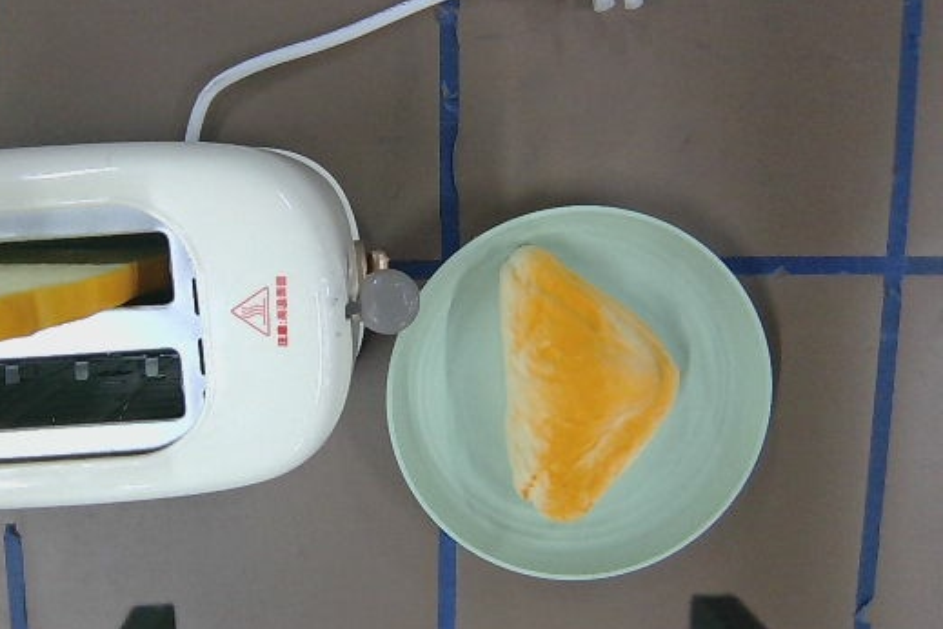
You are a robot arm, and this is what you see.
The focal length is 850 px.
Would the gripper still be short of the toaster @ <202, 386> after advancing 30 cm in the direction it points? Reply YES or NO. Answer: NO.
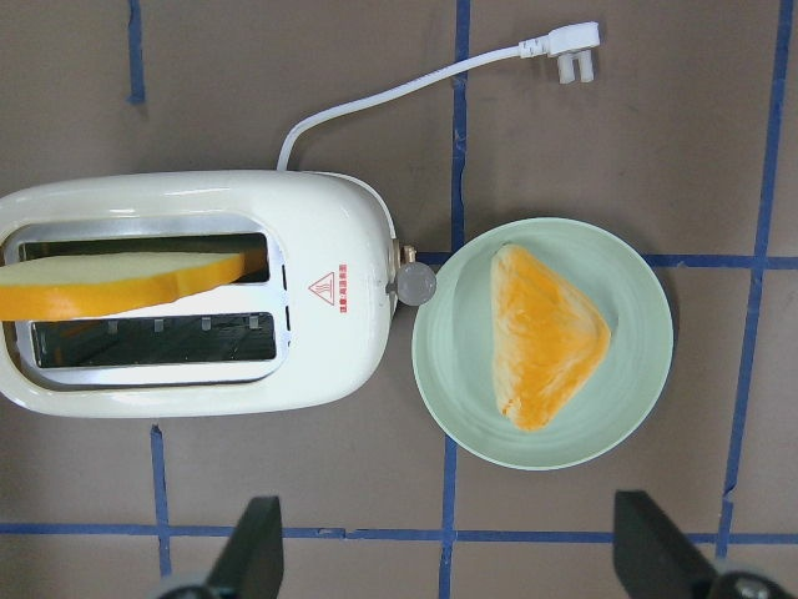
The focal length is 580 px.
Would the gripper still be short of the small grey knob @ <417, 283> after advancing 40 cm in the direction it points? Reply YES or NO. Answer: NO.
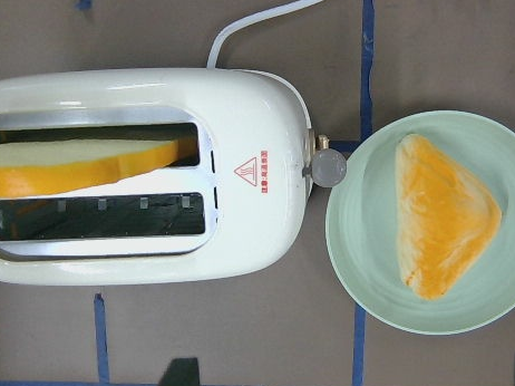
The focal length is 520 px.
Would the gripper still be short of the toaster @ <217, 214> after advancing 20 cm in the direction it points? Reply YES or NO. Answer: NO.
